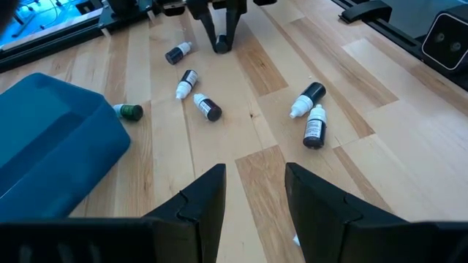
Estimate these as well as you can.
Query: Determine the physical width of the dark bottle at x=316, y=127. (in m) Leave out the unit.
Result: 0.018
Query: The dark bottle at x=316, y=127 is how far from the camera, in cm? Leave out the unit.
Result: 21.7
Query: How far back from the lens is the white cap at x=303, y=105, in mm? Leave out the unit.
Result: 242
